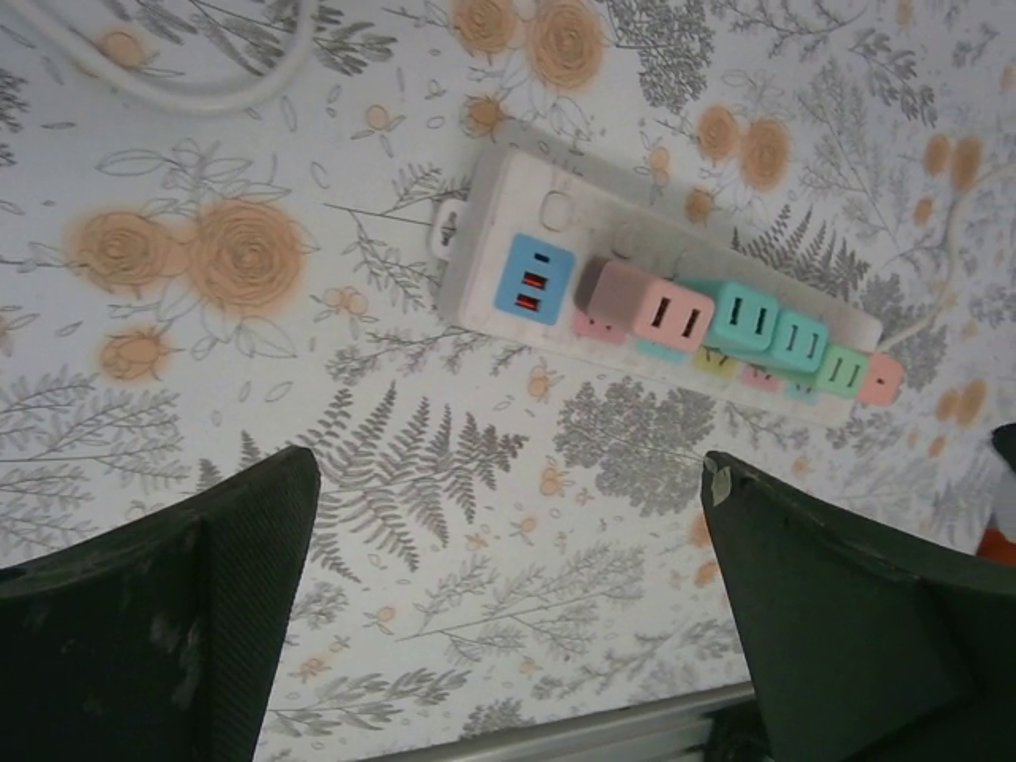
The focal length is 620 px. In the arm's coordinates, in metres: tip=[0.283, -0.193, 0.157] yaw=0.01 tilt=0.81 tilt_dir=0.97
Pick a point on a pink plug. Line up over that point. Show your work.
Pink plug: at (643, 305)
Where the gripper would land: (338, 358)
Error right in the picture ≈ 0.102 m
Error up in the picture ≈ 0.025 m
Picture right, in the arm's axes = (cos(yaw), sin(yaw)) = (cos(0.01), sin(0.01)) = (1.000, 0.010)
Picture up, in the arm's axes = (-sin(yaw), cos(yaw)) = (-0.010, 1.000)
Move = error right × picture right + error up × picture up = 0.102 × (1.000, 0.010) + 0.025 × (-0.010, 1.000) = (0.102, 0.026) m
Goal = tip + move = (0.283, -0.193) + (0.102, 0.026) = (0.385, -0.167) m
Length of the move = √(0.102² + 0.026²) = 0.105 m
Lined up to begin with (within 0.02 m)? 0.105 ≥ 0.02, so no
